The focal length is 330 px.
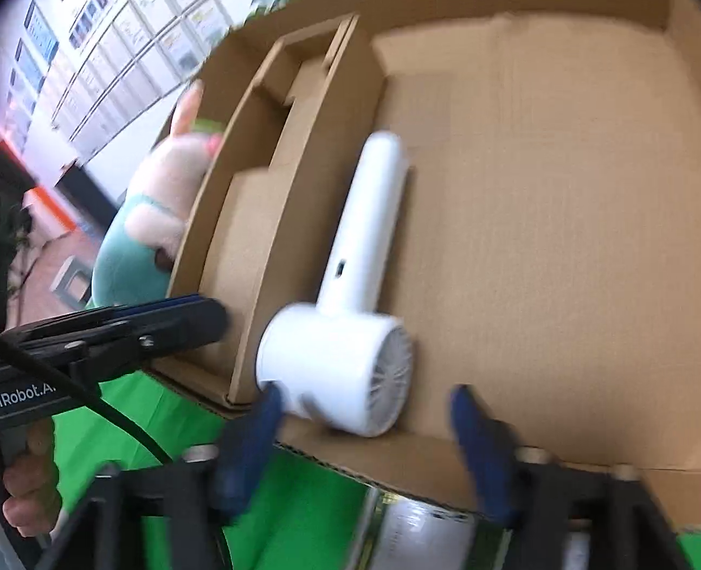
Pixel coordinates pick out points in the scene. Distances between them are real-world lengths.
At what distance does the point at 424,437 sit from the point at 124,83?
2.390 m

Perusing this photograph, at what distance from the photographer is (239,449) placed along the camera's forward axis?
0.076 m

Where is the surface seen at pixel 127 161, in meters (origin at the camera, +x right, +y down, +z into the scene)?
(-1.834, -1.024, 2.135)

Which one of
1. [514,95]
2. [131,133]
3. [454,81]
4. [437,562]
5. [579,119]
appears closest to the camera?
[437,562]

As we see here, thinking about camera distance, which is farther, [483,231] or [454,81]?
[454,81]

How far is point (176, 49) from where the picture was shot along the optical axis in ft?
3.879

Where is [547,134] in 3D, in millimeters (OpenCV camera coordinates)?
(111, -88, 152)

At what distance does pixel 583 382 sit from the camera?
11.4 centimetres

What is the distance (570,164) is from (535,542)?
17.4 cm

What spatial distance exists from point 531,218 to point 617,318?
2.56 inches

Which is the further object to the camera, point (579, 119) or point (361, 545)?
point (579, 119)

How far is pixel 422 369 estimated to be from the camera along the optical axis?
15.2 cm

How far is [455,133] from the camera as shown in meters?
0.180

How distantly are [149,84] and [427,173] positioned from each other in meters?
2.075

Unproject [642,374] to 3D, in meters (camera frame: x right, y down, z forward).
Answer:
(0.126, 0.037, 0.098)

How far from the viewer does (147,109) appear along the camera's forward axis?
5.240 feet

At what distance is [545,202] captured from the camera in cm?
14.4

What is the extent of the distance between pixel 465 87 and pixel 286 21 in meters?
0.255

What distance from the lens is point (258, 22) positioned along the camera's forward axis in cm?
29.9

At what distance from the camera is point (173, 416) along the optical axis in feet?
0.651

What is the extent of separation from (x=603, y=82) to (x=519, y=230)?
0.136m

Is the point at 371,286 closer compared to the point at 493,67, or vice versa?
the point at 371,286

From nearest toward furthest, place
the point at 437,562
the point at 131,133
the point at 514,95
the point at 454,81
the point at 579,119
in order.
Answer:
the point at 437,562 → the point at 579,119 → the point at 514,95 → the point at 454,81 → the point at 131,133
